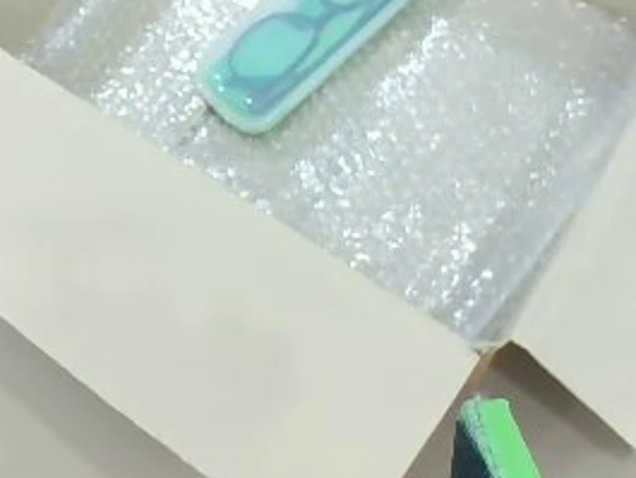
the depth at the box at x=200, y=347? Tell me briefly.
The depth of the box at x=200, y=347 is 16.3 inches.
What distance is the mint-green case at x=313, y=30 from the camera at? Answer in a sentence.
The range from the camera to the mint-green case at x=313, y=30 is 20.4 inches.
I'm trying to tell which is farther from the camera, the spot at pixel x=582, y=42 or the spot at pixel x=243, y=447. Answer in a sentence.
Comparing the spot at pixel x=243, y=447 and the spot at pixel x=582, y=42, the more distant object is the spot at pixel x=582, y=42.
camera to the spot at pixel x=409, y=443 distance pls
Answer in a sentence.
In camera coordinates, the spot at pixel x=409, y=443 has a depth of 15.3 inches.
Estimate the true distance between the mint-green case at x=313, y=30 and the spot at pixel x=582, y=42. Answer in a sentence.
A straight line from the mint-green case at x=313, y=30 to the spot at pixel x=582, y=42 would be 6.8 inches long.
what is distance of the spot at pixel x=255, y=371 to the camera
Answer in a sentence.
From where the picture was taken, the spot at pixel x=255, y=371 is about 16.0 inches away.
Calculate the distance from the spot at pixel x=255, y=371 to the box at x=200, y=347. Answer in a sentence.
The segment joining the spot at pixel x=255, y=371 and the box at x=200, y=347 has a length of 1.2 inches.
